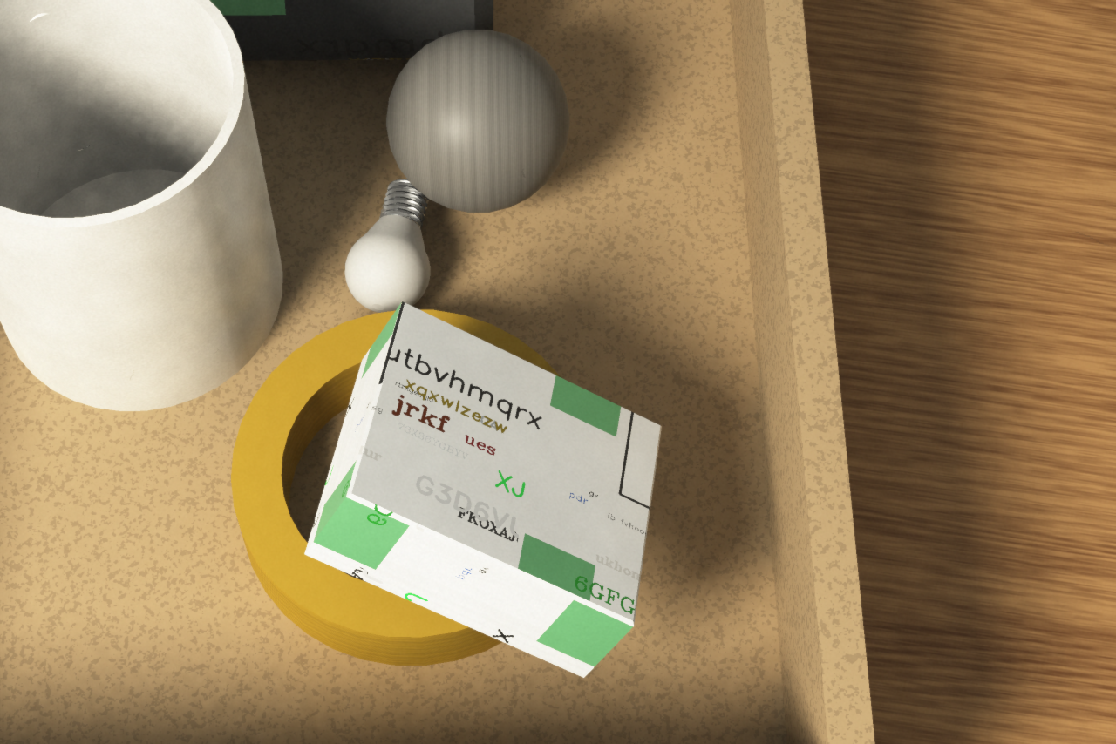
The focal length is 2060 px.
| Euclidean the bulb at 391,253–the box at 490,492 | 12.0 centimetres |
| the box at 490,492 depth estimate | 53.5 centimetres |
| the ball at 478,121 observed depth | 61.1 centimetres |
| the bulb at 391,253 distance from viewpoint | 62.8 centimetres |
